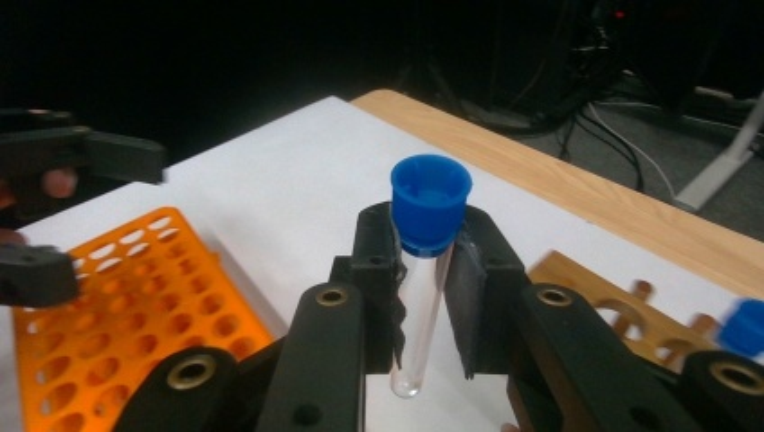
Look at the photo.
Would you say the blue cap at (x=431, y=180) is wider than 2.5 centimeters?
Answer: nope
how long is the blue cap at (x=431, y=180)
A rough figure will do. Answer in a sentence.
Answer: At its longest, the blue cap at (x=431, y=180) measures roughly 2 centimeters.
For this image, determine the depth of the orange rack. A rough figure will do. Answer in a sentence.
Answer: Relative to the camera, the orange rack sits at a depth of 26 centimeters.
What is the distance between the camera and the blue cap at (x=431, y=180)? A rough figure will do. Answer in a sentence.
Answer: The z-distance from the camera to the blue cap at (x=431, y=180) is 8 centimeters.
